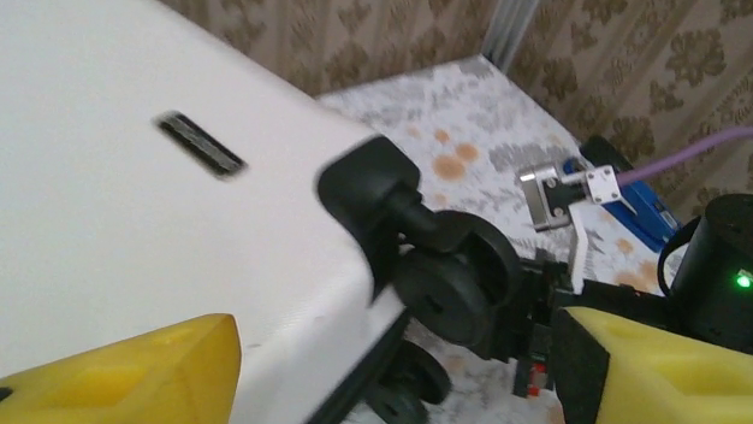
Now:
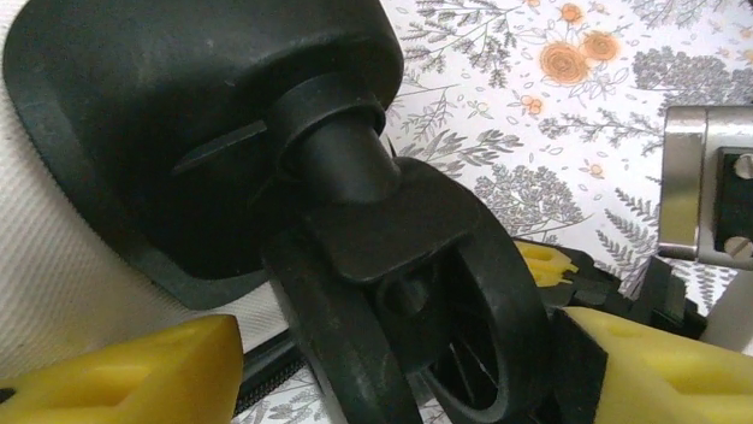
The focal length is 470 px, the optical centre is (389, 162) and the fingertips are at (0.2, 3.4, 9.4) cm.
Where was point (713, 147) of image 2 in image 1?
[539, 181]
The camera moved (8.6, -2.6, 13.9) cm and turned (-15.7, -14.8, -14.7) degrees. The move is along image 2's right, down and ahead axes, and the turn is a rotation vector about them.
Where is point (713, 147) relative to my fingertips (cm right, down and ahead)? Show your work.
Same point in image 1: (539, 181)
Lens distortion: small
With the camera's turn undone = (539, 181) rotated by (15.7, 14.8, 14.7) degrees = (698, 106)
Disparity in y = 106 - 147 = -41 px
Pixels from centre = 106 - 162 = -56 px
Depth = (focal length × move down - pixels from centre × move ahead) / disparity = (470 × (-2.6) - (-56) × 13.9) / (-41) = (-1222 - (-778.4)) / (-41) = -443.6 / (-41) = 10.8 cm
Right of the camera ≈ 7.6 cm
Down from the camera ≈ -0.3 cm
From the fingertips = (right, down, depth) - fingertips = (7.6, -0.3, 10.8) - (0.2, 3.4, 9.4) = (7.4, -3.7, 1.4) cm
Would the fingertips close on that exact spot? no
